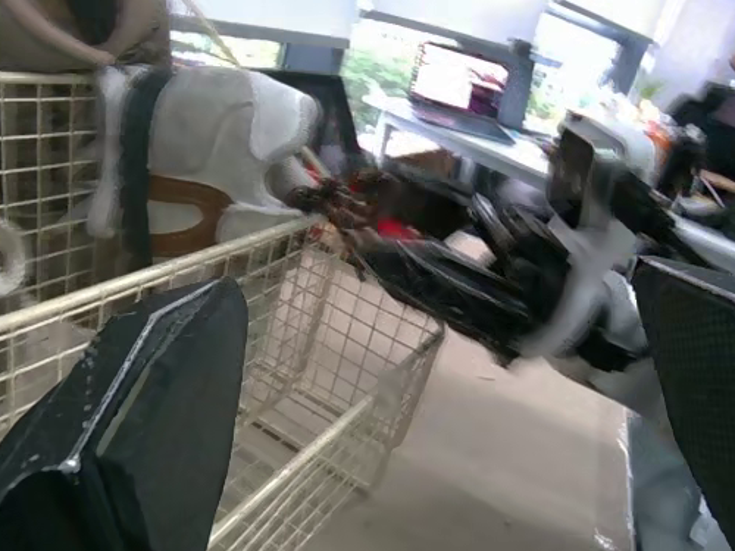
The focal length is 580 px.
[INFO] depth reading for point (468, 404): 415 mm
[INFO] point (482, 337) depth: 260 mm
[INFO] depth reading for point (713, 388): 76 mm
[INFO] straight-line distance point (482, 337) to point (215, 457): 191 mm
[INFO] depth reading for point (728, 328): 74 mm
